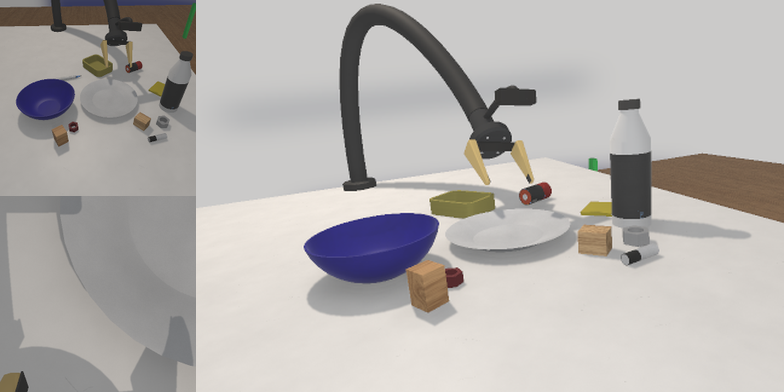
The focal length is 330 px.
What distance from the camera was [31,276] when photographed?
7.63 inches

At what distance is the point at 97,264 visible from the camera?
0.182m

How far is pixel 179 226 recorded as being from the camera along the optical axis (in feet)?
0.658

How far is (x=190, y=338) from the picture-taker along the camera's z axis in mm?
178

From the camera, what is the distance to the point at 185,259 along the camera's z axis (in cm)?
19.7

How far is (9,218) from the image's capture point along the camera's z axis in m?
0.200

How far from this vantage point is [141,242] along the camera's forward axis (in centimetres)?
19.7
